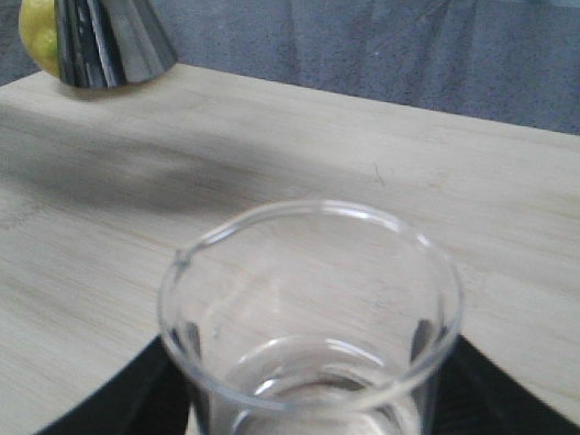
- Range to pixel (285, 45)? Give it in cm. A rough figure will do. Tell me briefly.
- The z-distance from the camera to pixel (285, 45) is 45 centimetres.
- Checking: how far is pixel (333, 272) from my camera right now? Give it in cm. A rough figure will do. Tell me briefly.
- Relative to the camera, pixel (333, 272) sits at a depth of 15 centimetres.
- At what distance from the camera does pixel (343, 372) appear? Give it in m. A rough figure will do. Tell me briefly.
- Measured from the camera, pixel (343, 372) is 0.14 metres away.
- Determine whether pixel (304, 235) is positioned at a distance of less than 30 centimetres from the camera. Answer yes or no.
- Yes.
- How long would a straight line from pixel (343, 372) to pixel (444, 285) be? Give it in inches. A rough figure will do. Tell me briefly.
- Pixel (343, 372) and pixel (444, 285) sit about 2 inches from each other.
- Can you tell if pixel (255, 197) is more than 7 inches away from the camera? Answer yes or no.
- Yes.
